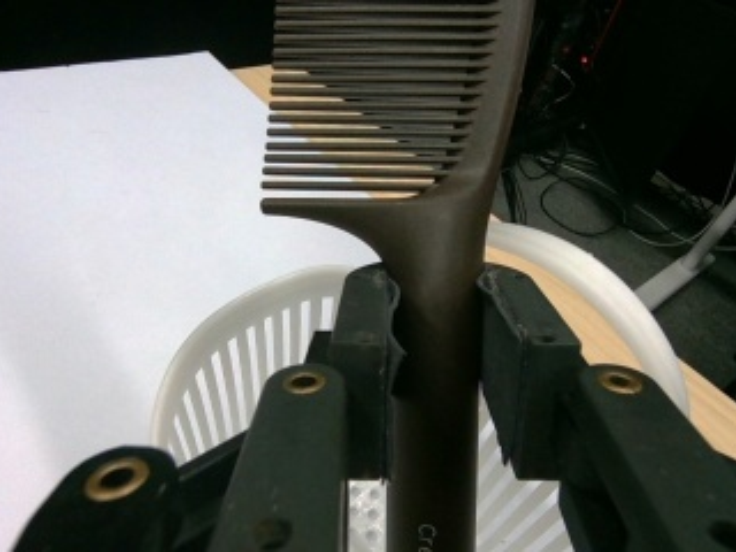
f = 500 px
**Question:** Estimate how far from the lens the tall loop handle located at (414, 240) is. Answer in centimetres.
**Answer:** This photo doesn't show any tall loop handle.

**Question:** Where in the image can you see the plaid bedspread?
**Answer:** I don't see a plaid bedspread.

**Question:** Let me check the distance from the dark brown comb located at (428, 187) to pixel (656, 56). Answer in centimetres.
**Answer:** Estimated: 162.5 cm.

